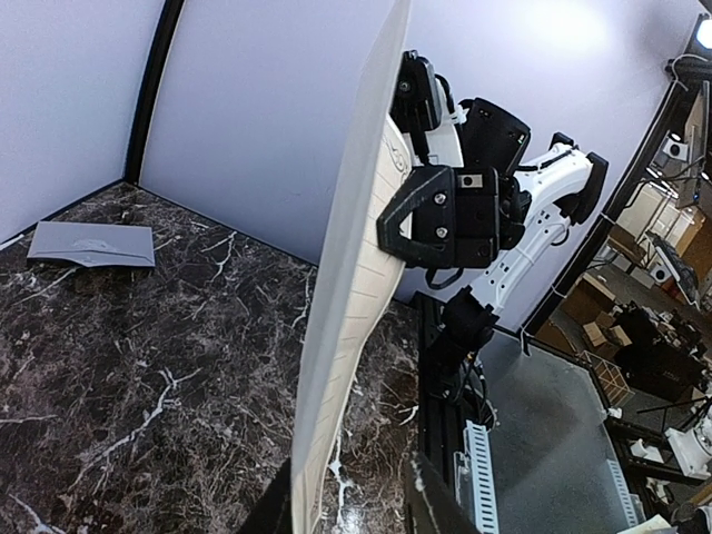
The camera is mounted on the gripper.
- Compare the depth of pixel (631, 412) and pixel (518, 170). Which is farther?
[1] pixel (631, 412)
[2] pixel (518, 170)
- 1
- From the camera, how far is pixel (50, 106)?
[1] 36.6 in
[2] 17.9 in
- 2
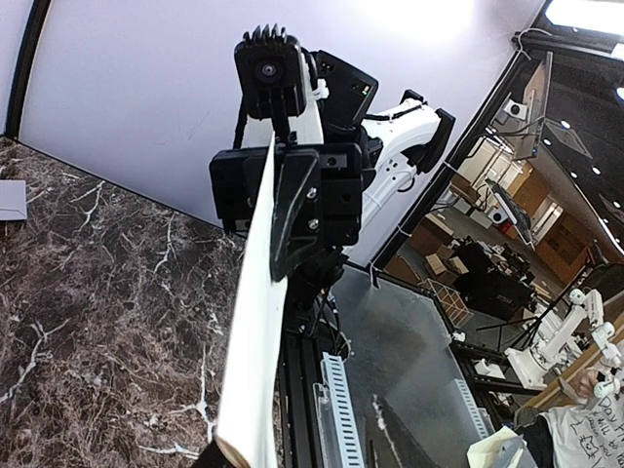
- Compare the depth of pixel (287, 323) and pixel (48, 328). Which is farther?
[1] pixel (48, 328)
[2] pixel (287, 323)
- 2
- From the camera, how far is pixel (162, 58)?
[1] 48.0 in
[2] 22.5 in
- 2
